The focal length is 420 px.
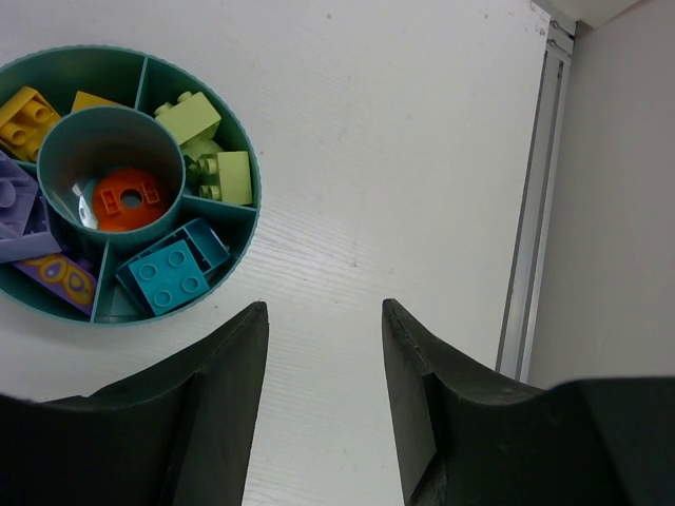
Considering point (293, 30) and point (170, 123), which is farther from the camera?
point (293, 30)

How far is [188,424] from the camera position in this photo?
71 millimetres

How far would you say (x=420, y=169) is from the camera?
16.06 inches

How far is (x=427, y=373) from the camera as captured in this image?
8.2 centimetres

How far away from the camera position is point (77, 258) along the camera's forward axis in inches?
9.23

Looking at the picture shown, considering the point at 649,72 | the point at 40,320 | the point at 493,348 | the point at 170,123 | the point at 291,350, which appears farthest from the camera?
the point at 649,72

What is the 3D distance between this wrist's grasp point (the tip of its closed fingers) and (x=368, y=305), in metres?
0.224

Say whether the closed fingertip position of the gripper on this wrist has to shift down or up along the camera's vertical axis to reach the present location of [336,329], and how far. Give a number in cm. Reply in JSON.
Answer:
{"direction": "down", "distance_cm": 4.3}

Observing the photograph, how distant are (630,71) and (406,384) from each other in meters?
0.576

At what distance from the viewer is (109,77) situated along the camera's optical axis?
0.778ft

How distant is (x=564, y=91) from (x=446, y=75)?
208 millimetres

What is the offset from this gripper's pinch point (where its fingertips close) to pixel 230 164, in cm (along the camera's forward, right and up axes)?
(9.4, -5.8, 7.2)

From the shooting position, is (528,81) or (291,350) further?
(528,81)

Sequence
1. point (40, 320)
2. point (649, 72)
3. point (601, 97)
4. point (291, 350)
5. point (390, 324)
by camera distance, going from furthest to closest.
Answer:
point (601, 97) > point (649, 72) > point (291, 350) > point (40, 320) > point (390, 324)

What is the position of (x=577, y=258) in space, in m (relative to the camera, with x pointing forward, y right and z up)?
(0.472, 0.271, -0.003)

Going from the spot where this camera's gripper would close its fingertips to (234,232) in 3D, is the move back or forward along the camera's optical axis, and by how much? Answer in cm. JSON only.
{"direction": "forward", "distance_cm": 12.4}

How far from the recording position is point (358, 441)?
352 millimetres

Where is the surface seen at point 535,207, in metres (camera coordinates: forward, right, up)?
(0.489, 0.231, 0.058)

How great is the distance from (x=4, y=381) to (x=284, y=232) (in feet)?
0.693

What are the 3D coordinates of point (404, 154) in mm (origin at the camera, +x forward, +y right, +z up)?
(402, 62, 98)

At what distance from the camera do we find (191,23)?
33.3cm

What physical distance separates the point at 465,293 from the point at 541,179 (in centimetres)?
19.4

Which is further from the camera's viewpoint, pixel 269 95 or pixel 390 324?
pixel 269 95

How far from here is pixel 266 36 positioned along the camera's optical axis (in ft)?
1.176

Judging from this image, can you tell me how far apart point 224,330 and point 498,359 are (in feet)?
1.283

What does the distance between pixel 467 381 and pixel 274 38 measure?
36.4 cm

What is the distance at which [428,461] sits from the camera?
2.88 inches
